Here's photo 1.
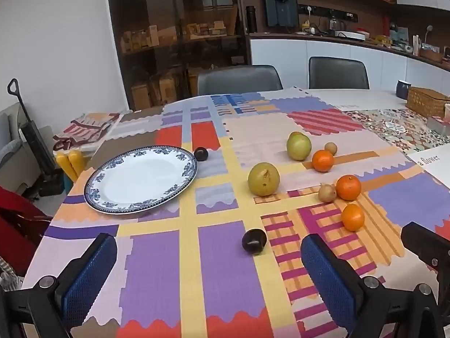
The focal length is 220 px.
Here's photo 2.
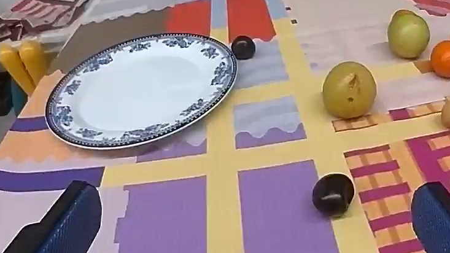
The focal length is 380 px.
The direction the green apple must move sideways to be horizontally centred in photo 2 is left.
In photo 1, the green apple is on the right.
